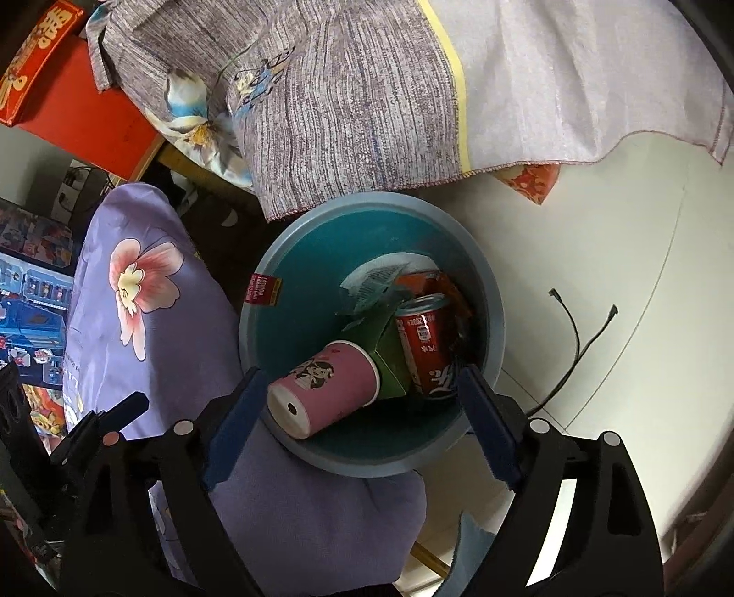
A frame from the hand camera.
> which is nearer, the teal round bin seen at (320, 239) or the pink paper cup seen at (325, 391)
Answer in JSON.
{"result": "pink paper cup"}
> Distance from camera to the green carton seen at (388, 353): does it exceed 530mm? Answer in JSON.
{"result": false}
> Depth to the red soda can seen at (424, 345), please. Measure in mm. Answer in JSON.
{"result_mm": 250}
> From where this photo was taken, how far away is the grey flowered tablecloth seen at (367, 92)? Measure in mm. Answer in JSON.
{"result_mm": 203}
